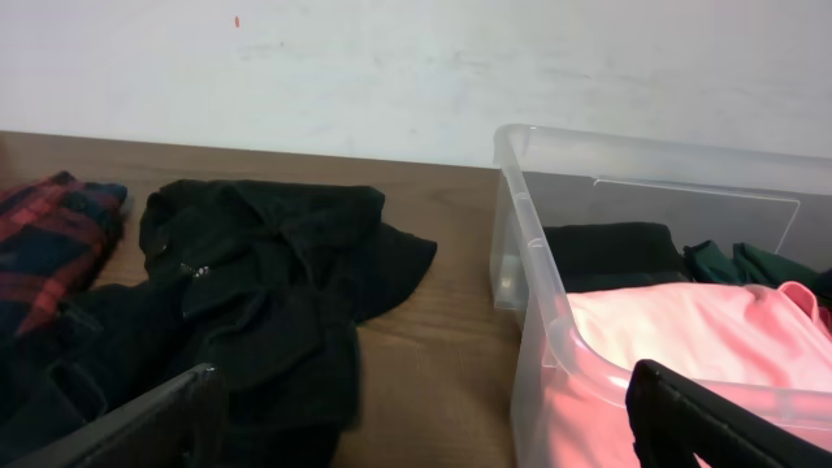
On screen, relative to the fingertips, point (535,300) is higher.
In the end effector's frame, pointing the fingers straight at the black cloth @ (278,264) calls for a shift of 9.5 cm left and 7.3 cm down.
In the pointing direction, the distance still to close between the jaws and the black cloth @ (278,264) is 17.9 cm.
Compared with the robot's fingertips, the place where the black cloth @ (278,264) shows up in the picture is higher.
